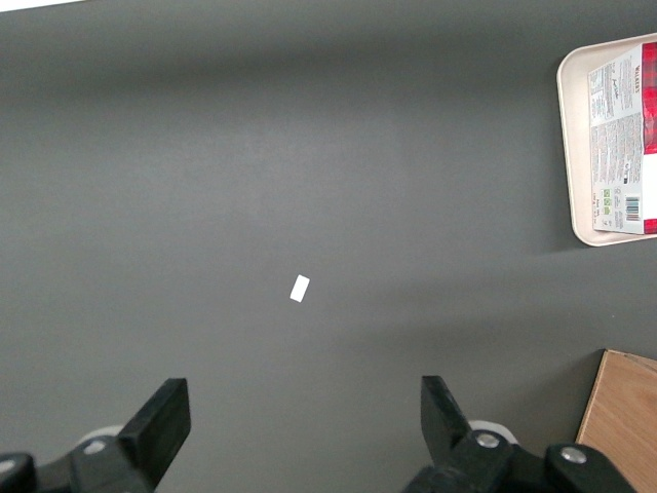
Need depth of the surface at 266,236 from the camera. 0.570 meters
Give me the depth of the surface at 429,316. 0.575 meters
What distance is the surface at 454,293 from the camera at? 0.569 meters
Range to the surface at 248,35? 0.537 meters
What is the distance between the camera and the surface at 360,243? 0.565 meters
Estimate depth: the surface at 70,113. 0.557 meters
